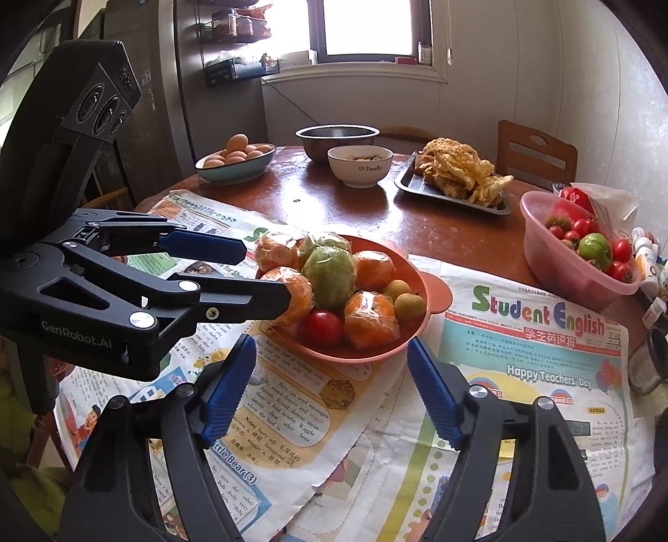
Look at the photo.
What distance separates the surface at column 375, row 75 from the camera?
Around 908 mm.

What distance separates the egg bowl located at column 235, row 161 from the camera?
Around 450 mm.

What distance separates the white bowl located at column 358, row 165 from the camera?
Around 373 mm.

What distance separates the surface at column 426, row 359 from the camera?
Around 95 mm.

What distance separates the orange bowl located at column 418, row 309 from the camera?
Around 180 mm.

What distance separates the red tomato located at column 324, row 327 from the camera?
Around 178 mm.

